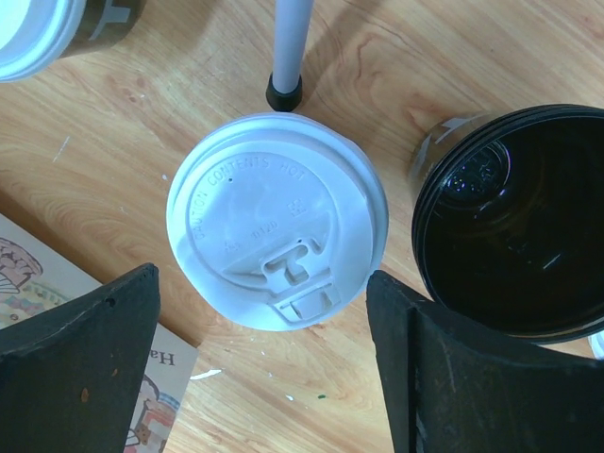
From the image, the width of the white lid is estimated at 85 mm.
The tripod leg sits 162 mm from the camera.
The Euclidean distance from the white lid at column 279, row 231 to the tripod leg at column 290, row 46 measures 74 mm.
